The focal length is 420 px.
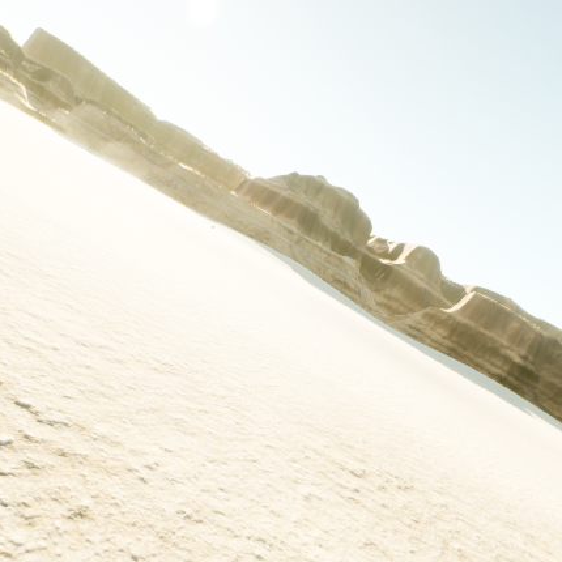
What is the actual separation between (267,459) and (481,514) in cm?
441

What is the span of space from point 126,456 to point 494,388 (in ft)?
255

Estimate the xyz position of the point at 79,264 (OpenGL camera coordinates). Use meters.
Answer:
(-3.57, 0.26, -7.19)

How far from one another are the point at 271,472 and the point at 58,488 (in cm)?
220

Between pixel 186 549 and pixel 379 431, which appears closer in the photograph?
pixel 186 549

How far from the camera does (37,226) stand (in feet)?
26.4

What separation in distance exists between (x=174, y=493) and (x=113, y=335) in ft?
8.85

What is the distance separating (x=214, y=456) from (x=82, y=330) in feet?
7.43

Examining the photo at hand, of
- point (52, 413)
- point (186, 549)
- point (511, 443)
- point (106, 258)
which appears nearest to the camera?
point (186, 549)

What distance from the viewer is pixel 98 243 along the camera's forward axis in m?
9.70

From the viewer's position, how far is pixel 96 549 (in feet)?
6.87

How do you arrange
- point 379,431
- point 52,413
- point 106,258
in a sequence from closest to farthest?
1. point 52,413
2. point 379,431
3. point 106,258

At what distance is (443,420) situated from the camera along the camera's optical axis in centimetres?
1337

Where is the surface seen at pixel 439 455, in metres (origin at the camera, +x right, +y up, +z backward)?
(3.29, -3.69, -8.62)

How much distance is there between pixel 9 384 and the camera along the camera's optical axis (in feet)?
9.93

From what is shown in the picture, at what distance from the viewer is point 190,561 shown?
2383 millimetres

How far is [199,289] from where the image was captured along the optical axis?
37.1 ft

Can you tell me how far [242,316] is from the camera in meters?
11.0

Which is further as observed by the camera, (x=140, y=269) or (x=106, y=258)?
(x=140, y=269)

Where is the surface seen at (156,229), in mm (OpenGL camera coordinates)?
(-5932, 2310, -19711)

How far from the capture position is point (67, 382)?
351cm

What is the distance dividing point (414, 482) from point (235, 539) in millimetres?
4235

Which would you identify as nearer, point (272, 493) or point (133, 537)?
point (133, 537)
